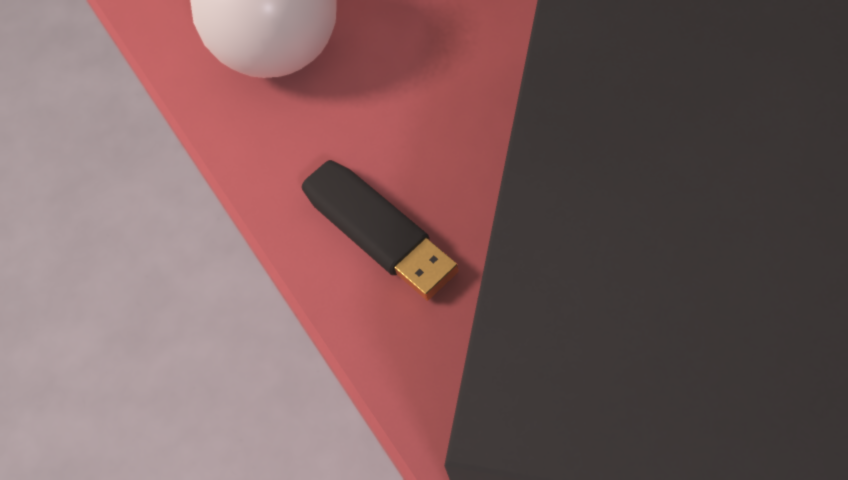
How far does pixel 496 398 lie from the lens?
0.547ft

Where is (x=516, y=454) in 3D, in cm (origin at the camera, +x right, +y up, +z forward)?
(1.6, -3.8, 16.1)

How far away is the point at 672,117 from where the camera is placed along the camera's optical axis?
0.191 meters

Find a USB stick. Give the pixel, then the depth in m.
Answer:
(379, 228), 0.248 m

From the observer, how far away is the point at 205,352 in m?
0.958

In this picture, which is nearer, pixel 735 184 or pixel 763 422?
pixel 763 422

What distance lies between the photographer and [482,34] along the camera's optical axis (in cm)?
28.6

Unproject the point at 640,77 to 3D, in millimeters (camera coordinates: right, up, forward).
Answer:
(46, 35, 197)

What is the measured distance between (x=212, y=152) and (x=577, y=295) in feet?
0.469

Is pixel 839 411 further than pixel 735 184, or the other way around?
pixel 735 184

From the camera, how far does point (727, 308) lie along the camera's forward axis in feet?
0.556

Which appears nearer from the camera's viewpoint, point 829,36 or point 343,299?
point 829,36

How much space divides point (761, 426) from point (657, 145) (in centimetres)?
6.1

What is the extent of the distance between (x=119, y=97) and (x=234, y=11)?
953 mm

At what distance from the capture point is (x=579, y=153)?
7.48 inches

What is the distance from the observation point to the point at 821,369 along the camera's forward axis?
162 millimetres

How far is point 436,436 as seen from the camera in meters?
0.226

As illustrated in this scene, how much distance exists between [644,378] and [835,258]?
0.043m
